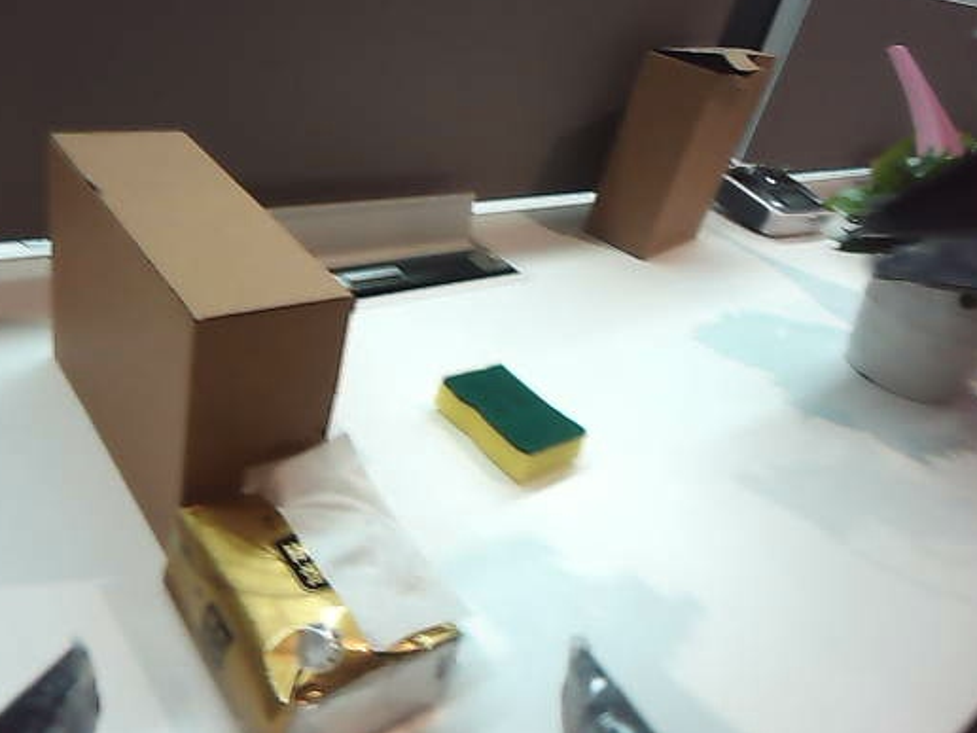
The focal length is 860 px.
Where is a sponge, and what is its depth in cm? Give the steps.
Position in the image: (512, 419)
Edge pixels: (448, 376), (567, 470)
Span in pixels = √((567 - 448)² + (470 - 376)²) = 152 px
Real span ≈ 11.8 cm
Depth = focal length · real span / span in pixels = 860 · 11.8 / 152 = 66.8 cm
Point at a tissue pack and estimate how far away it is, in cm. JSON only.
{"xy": [301, 637], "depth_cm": 40.1}
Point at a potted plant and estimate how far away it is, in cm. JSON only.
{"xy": [926, 336], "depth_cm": 86.6}
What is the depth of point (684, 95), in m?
1.01
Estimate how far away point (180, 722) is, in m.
0.42
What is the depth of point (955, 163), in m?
0.41
